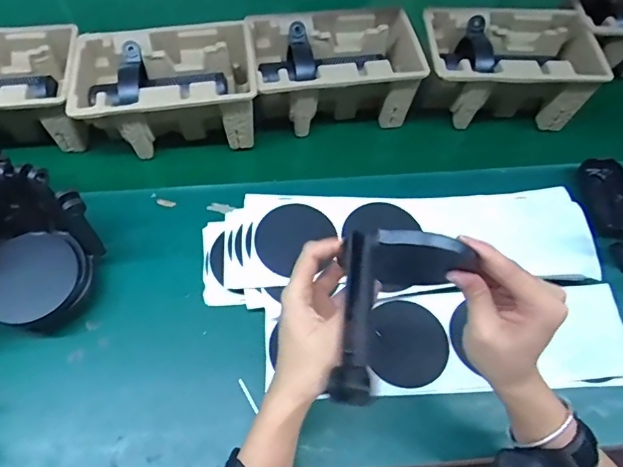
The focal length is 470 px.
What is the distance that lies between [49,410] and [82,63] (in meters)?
0.428

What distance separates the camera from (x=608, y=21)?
2.212ft

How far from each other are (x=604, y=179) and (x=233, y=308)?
1.680ft

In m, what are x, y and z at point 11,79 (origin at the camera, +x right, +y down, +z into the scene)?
(-0.392, -0.200, 0.595)

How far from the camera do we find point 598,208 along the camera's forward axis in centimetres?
63.1

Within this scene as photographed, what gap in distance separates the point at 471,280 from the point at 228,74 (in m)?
0.442

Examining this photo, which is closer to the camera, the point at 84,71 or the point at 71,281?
the point at 71,281

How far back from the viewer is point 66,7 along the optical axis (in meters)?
1.256

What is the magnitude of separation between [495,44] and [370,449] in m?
0.566

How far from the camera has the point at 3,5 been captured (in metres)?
1.224

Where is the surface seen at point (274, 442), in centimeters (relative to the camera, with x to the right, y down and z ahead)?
(-2.8, 15.7, 35.9)

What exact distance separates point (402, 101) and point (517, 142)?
21.3 centimetres

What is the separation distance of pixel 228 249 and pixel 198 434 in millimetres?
198

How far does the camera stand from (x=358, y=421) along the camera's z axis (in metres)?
0.495

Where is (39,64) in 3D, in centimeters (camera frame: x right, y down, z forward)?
(-36.2, -22.4, 60.6)

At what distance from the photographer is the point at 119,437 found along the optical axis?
468 mm

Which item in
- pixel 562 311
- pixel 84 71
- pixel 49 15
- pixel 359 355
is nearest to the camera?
pixel 359 355

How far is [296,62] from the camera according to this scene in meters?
0.613

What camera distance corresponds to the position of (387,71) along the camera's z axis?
58.7 cm

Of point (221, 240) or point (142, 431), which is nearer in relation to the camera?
point (142, 431)

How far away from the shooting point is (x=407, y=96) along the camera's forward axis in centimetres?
62.7

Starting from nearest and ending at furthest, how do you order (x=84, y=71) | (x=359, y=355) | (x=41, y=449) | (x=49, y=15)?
1. (x=359, y=355)
2. (x=41, y=449)
3. (x=84, y=71)
4. (x=49, y=15)

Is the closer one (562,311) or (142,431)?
(562,311)
